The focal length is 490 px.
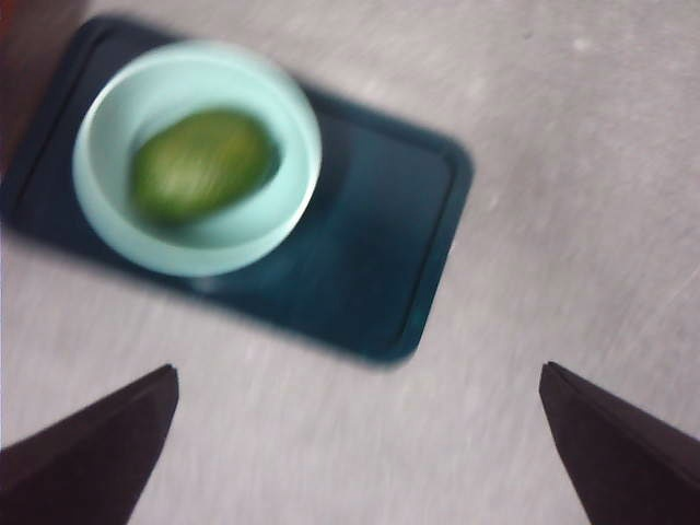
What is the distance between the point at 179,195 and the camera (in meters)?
0.260

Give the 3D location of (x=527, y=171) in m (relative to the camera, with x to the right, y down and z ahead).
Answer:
(0.115, -0.061, 0.336)

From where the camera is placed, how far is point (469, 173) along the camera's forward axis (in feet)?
1.063

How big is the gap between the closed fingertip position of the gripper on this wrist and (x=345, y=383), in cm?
18.5

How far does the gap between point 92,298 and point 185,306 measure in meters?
0.053

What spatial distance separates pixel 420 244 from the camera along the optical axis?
1.039 feet

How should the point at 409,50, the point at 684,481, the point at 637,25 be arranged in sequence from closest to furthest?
the point at 684,481 < the point at 409,50 < the point at 637,25

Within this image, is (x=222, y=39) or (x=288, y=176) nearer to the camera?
(x=288, y=176)

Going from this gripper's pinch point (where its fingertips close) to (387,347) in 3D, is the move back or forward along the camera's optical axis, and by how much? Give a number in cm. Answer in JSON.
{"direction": "forward", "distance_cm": 18.1}

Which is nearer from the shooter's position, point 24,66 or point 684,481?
point 684,481

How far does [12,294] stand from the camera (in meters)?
0.289

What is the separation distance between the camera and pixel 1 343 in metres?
0.284

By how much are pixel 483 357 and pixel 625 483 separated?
0.749 feet

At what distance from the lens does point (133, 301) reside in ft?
0.973

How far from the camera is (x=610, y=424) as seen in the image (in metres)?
0.092

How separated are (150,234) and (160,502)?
0.500 feet

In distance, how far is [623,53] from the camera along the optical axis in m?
0.358

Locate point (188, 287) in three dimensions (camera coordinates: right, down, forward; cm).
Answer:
(-10.3, 1.6, 29.8)

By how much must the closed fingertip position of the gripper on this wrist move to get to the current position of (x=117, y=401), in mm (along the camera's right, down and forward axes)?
(-50, -1, -22)

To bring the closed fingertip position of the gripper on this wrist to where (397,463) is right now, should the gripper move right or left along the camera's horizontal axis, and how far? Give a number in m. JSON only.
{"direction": "right", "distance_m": 0.023}

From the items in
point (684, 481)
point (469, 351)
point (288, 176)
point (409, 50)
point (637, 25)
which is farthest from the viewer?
point (637, 25)

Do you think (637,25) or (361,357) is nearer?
(361,357)

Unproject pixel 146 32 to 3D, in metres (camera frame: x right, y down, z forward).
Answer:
(-0.136, -0.146, 0.317)

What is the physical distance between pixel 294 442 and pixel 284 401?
2.4 cm

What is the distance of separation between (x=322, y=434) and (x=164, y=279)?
133mm

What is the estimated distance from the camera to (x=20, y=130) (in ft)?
0.993

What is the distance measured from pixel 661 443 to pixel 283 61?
0.310m
